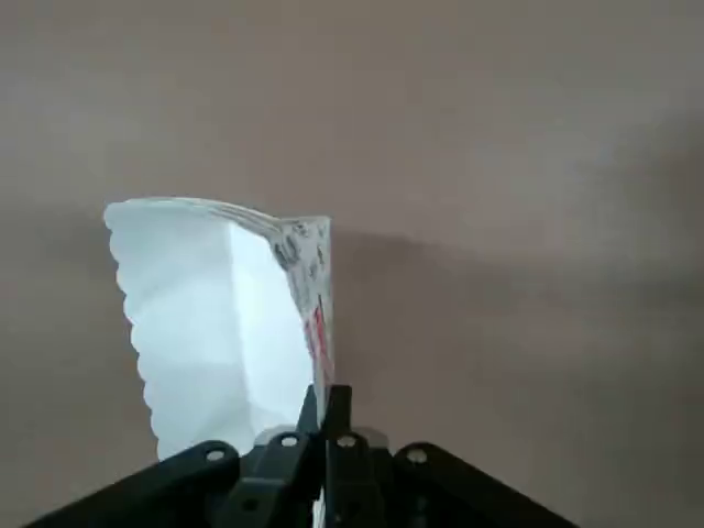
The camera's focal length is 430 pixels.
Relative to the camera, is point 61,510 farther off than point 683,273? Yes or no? no
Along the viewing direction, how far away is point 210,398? 163 mm
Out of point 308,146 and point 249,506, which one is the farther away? point 308,146
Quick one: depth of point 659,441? 249 mm
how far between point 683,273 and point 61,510 289 mm
